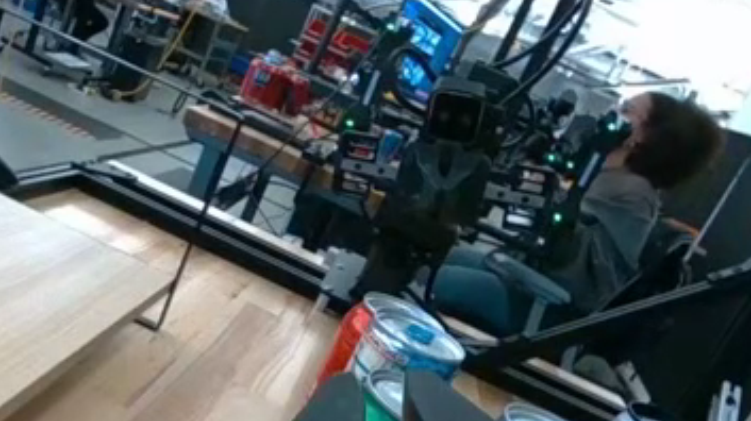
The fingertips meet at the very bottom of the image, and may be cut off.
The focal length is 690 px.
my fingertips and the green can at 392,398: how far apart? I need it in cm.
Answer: Estimated at 2 cm.
